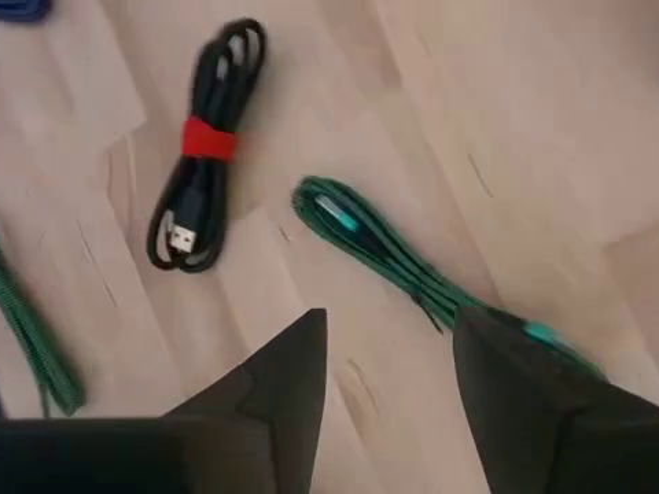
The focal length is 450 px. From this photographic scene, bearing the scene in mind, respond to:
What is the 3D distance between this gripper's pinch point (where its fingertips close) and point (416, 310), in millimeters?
105

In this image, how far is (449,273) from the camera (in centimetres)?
20.4

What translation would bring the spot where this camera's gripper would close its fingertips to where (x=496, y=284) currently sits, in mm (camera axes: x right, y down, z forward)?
(59, -2, 88)

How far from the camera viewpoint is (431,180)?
206 mm

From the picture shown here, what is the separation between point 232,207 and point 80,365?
149mm

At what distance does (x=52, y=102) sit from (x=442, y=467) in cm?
31.6

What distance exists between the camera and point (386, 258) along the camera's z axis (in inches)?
8.10

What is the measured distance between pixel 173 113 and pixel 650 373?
27.0 cm

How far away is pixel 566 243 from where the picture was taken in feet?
0.609

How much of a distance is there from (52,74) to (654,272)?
13.92 inches

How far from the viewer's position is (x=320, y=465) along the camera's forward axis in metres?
0.229

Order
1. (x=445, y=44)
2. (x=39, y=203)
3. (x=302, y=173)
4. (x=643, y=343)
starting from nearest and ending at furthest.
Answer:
(x=643, y=343) → (x=445, y=44) → (x=302, y=173) → (x=39, y=203)

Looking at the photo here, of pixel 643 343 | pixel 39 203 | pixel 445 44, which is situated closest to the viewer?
pixel 643 343

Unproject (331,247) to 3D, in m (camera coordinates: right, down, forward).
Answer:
(0.001, 0.000, 0.224)

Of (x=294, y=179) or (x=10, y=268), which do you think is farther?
(x=10, y=268)

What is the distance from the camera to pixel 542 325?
18.8 centimetres

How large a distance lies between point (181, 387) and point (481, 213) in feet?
0.629

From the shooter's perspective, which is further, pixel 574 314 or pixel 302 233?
pixel 302 233

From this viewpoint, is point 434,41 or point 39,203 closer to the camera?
point 434,41

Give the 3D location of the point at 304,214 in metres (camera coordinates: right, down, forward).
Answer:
(-0.012, -0.016, 0.216)

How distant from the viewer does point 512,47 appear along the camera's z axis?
19.2 cm

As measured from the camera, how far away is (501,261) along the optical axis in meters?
0.195

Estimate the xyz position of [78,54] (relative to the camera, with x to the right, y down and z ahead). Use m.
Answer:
(-0.156, -0.121, 0.283)

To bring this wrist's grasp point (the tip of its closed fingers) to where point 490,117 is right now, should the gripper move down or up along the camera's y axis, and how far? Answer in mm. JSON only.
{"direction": "up", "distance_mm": 77}

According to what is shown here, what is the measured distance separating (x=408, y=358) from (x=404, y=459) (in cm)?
4.9

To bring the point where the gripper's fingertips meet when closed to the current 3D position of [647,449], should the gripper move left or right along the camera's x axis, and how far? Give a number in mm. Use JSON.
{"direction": "right", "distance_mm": 18}

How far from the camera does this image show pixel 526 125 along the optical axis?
19.1 cm
